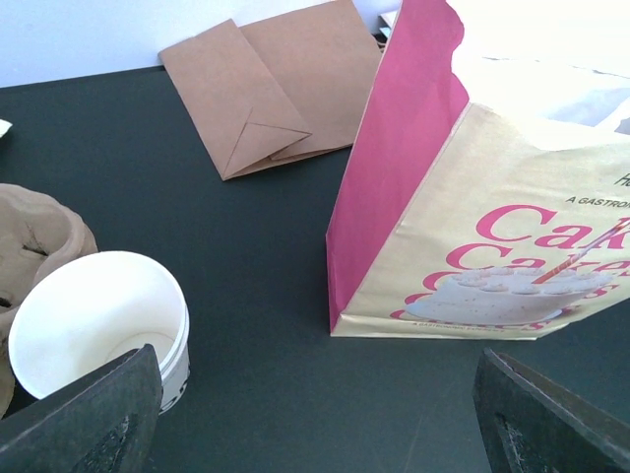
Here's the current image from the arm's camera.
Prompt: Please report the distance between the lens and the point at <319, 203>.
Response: Depth: 438 mm.

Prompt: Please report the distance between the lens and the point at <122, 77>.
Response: Depth: 506 mm.

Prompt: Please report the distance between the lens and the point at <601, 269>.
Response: Depth: 221 mm.

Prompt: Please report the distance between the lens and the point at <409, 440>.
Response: Depth: 315 mm.

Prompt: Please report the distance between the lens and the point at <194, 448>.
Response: Depth: 289 mm.

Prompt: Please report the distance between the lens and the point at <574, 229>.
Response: Depth: 181 mm.

